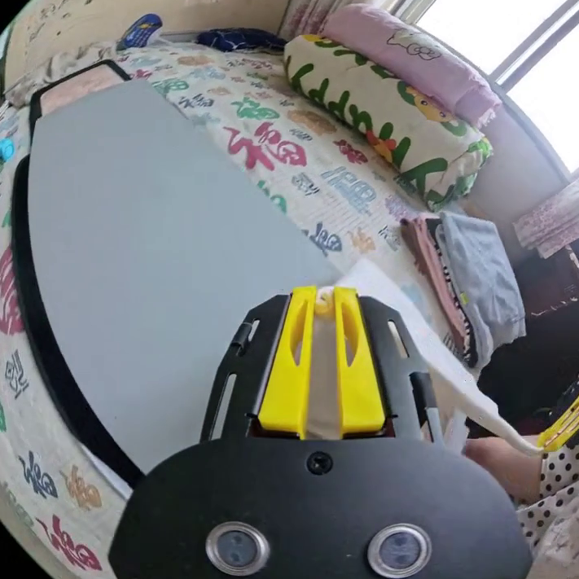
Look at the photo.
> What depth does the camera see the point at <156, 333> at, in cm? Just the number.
37.0
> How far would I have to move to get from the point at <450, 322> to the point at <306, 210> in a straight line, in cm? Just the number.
59.9
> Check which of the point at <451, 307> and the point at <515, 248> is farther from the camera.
point at <515, 248>
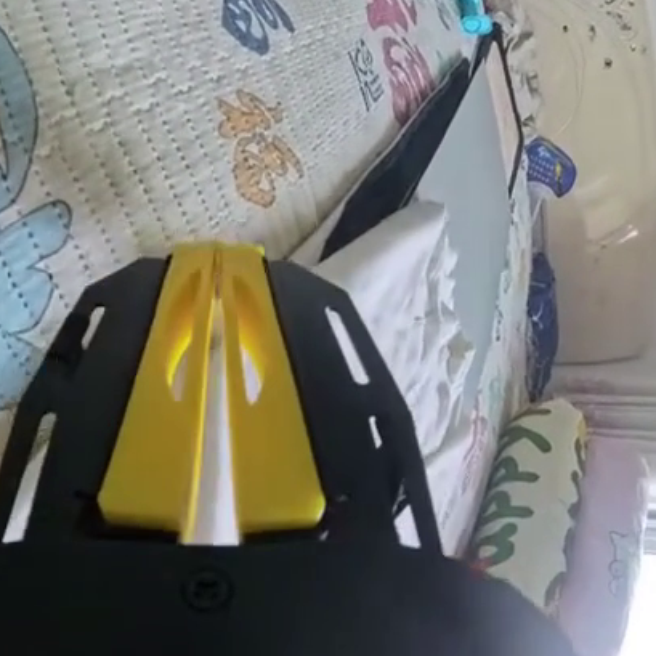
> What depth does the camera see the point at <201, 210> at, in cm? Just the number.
25.6
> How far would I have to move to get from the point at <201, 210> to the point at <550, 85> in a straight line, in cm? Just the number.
232.3
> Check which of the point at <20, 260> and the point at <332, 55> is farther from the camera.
point at <332, 55>
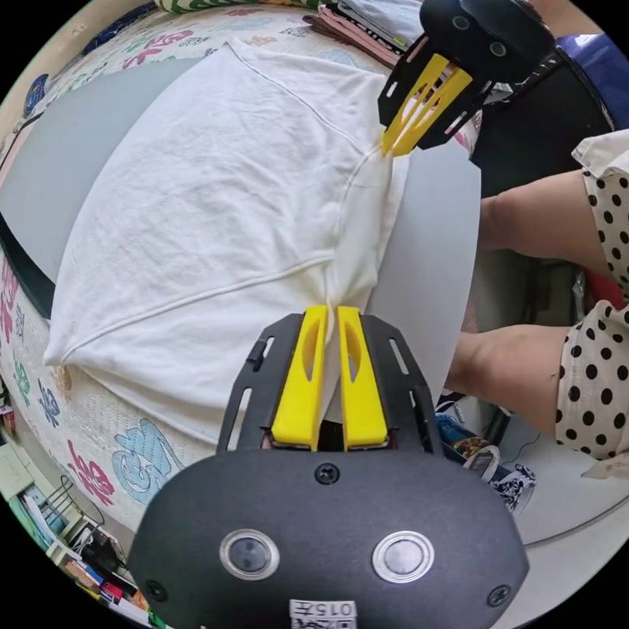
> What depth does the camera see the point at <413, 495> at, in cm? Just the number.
4.0
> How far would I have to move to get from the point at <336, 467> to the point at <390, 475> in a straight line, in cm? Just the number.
1.4
